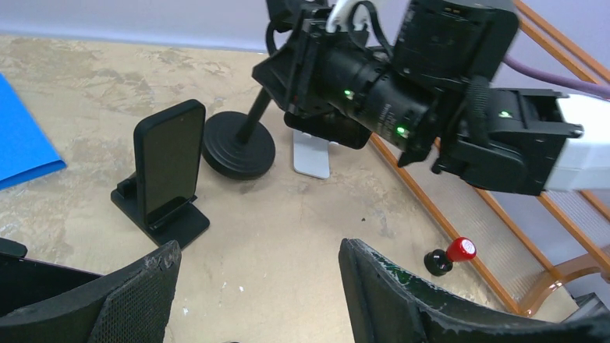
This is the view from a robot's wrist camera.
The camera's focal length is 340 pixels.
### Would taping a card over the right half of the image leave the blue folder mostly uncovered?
yes

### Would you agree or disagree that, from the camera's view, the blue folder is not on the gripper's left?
disagree

